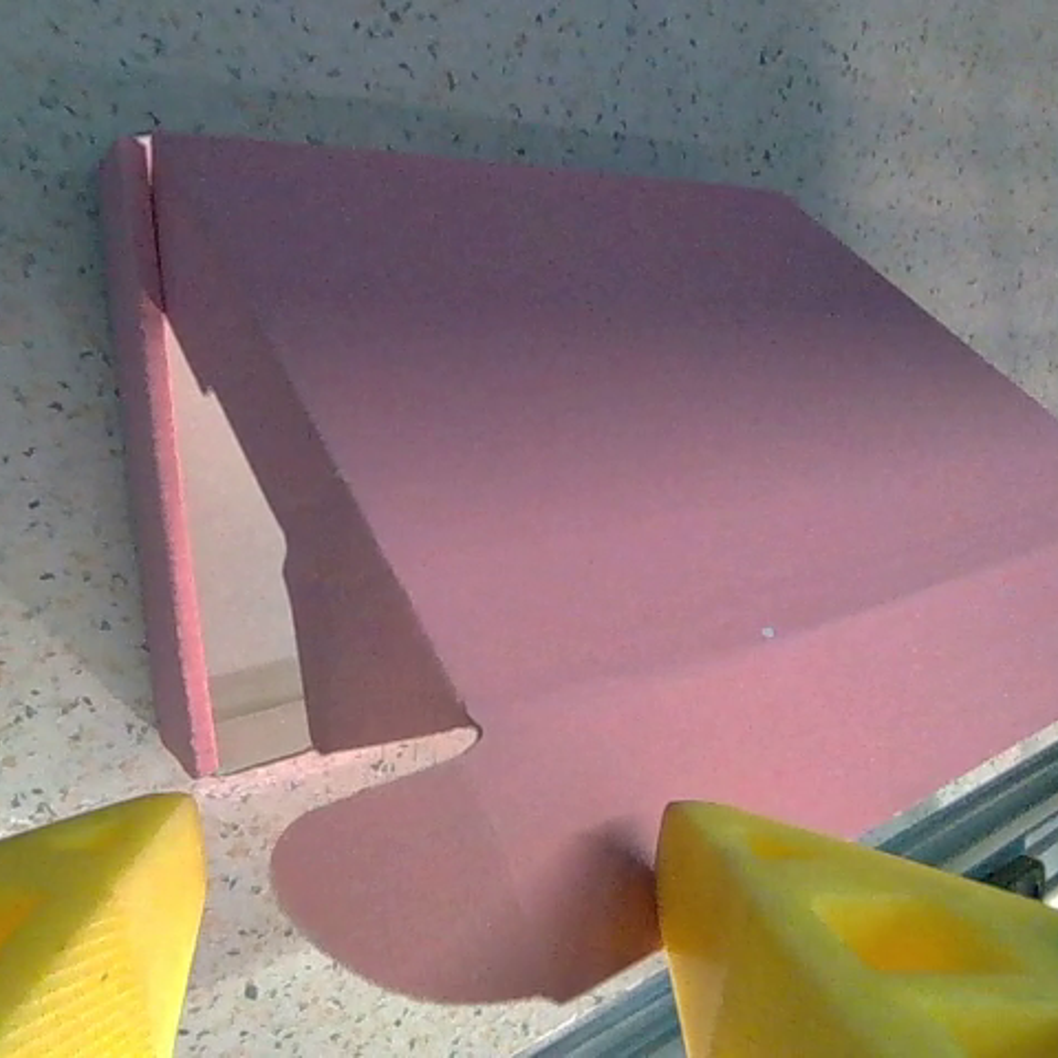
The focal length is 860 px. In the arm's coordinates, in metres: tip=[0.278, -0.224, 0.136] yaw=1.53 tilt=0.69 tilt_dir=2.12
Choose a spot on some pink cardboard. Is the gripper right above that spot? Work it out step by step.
Pink cardboard: at (644, 494)
Going straight down, the gripper lands at: (428, 843)
Error right in the image ≈ 0.060 m
Error up in the image ≈ 0.033 m
Image right, in the arm's axes = (cos(yaw), sin(yaw)) = (cos(1.53), sin(1.53)) = (0.041, 0.999)
Image up, in the arm's axes = (-sin(yaw), cos(yaw)) = (-0.999, 0.041)
Move = error right × image right + error up × image up = 0.060 × (0.041, 0.999) + 0.033 × (-0.999, 0.041) = (-0.031, 0.061) m
Goal = tip + move = (0.278, -0.224) + (-0.031, 0.061) = (0.247, -0.163) m
Length of the move = √((-0.031)² + 0.061²) = 0.068 m
Lined up (within 0.02 m)? 0.068 ≥ 0.02, so no
